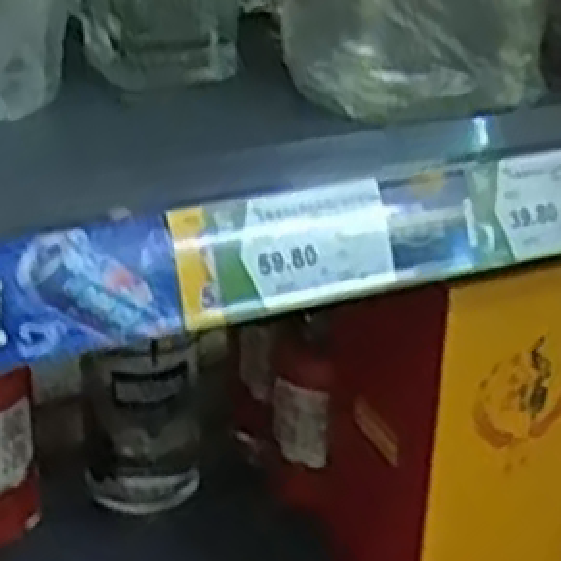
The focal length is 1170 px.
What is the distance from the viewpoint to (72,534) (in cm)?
69.0

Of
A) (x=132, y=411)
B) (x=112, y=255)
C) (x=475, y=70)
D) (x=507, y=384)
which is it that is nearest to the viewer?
(x=112, y=255)

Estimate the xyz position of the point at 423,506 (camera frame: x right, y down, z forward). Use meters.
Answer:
(0.067, 0.106, 0.556)

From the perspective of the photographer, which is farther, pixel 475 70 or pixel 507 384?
pixel 507 384

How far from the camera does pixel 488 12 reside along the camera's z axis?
1.499 ft

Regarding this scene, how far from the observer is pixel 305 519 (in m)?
0.68

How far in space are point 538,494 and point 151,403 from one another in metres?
0.21

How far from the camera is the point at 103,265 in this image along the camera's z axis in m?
0.39

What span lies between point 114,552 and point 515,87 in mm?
368

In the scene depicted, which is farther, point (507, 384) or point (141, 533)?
point (141, 533)

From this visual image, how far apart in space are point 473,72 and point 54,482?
1.222ft

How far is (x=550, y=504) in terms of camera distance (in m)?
0.59

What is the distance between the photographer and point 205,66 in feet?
1.66

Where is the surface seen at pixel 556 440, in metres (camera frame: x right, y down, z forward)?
(0.133, 0.077, 0.565)

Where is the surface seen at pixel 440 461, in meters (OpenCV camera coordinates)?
(0.073, 0.083, 0.540)

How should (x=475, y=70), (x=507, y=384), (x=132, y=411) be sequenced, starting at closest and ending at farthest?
(x=475, y=70) < (x=507, y=384) < (x=132, y=411)

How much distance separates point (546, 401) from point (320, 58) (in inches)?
7.96

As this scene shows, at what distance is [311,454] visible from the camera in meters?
0.66

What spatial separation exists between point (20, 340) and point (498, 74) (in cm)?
22.4

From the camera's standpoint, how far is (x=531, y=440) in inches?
22.14

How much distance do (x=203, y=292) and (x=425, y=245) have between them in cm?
9.1

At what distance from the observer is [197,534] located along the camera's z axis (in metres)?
0.69
